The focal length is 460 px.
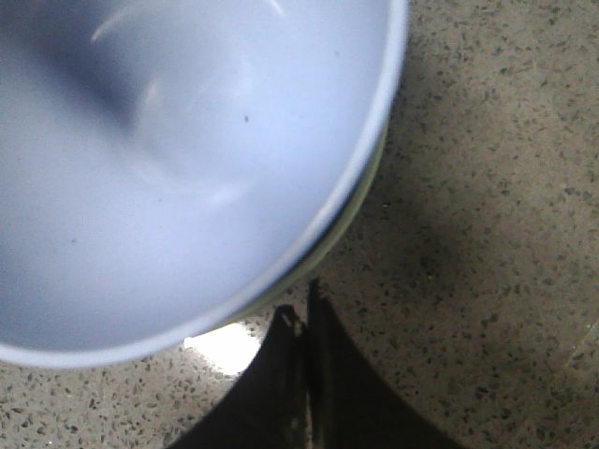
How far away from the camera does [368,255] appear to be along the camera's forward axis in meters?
0.16

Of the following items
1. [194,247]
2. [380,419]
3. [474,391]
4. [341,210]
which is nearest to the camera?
[380,419]

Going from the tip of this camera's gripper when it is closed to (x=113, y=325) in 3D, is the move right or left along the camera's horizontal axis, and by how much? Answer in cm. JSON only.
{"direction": "left", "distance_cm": 4.5}

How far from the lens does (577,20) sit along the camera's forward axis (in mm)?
173

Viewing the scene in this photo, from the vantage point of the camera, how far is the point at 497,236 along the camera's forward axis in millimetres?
159

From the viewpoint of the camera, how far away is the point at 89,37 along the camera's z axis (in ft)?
0.51

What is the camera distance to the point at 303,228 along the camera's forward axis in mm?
101

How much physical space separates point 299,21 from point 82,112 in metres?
0.08

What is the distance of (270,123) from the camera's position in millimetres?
147

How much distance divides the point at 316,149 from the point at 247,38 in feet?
0.18

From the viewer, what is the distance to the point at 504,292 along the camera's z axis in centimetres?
15.5

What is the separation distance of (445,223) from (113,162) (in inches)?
4.47

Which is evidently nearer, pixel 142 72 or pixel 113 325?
pixel 113 325

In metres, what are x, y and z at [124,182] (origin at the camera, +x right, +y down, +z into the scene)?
(-0.057, -0.010, 0.147)

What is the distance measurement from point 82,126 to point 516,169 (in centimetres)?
14.8

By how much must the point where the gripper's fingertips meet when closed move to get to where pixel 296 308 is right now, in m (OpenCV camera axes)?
(-0.003, 0.001, 0.042)

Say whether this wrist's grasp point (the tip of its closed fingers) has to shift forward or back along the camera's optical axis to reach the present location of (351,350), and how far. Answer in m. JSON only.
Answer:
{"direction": "back", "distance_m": 0.028}

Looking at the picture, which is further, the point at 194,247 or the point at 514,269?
the point at 514,269

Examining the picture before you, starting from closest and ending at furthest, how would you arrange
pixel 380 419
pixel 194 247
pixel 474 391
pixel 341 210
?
1. pixel 380 419
2. pixel 341 210
3. pixel 194 247
4. pixel 474 391

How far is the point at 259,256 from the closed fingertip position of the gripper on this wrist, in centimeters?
2.4

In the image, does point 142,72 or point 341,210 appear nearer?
point 341,210

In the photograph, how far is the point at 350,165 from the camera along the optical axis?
0.10 m

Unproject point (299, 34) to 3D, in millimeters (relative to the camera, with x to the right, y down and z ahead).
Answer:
(-1, -56, 142)

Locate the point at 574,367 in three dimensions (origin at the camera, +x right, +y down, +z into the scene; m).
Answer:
(0.088, 0.049, 0.149)

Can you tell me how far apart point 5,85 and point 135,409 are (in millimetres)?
112

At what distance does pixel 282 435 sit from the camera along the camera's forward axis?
6.4 centimetres

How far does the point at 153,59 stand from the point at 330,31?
0.215 feet
